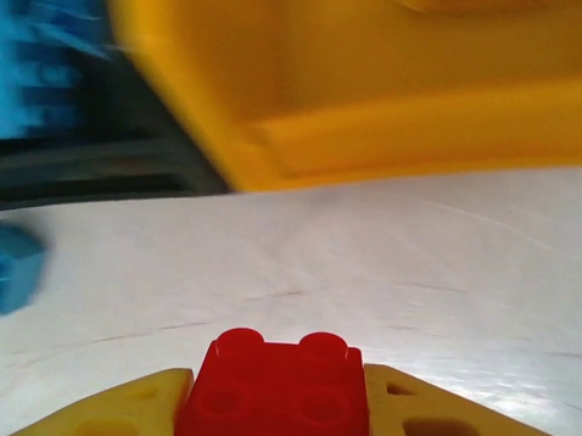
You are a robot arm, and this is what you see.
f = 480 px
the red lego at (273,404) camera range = 6.7 centimetres
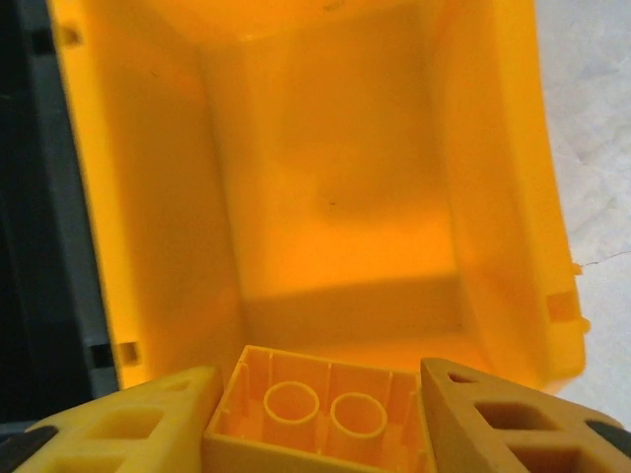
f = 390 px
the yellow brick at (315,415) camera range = 8.3 centimetres
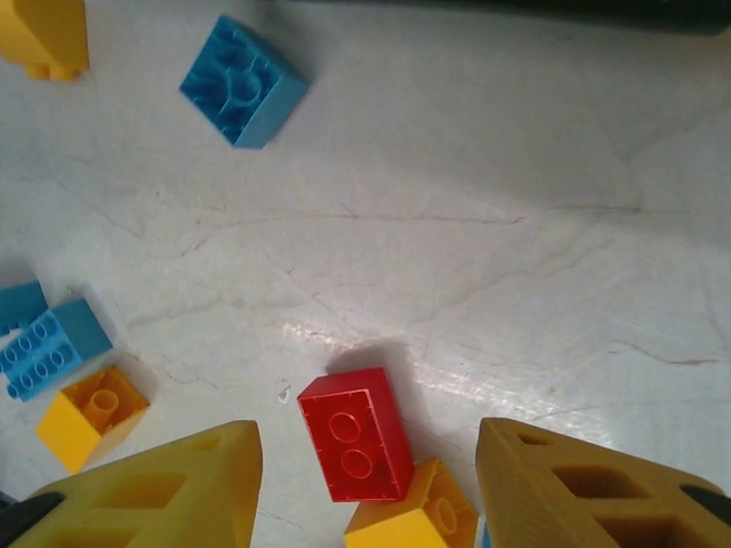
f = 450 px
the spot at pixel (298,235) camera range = 18.7 centimetres
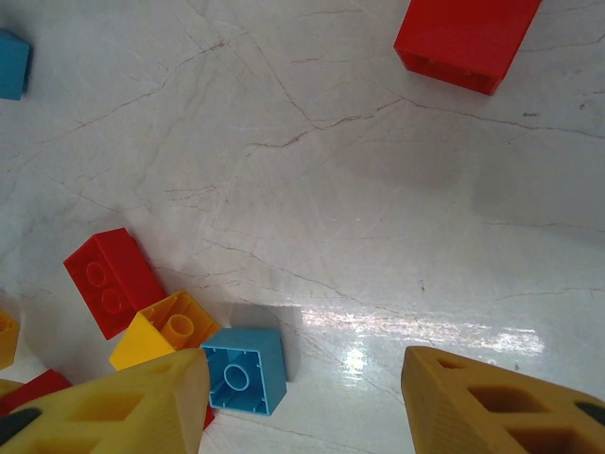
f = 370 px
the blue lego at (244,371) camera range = 16.2 centimetres
